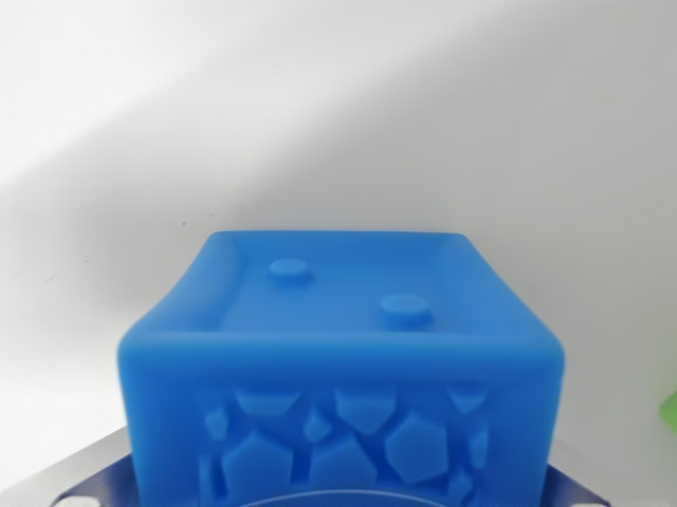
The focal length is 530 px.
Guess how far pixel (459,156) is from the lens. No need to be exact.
0.11 metres
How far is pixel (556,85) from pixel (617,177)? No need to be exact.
0.02 metres
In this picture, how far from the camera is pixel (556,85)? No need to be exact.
0.10 metres
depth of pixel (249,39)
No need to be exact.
0.10 metres
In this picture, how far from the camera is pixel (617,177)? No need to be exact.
0.11 metres
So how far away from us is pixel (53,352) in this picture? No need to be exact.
0.12 metres
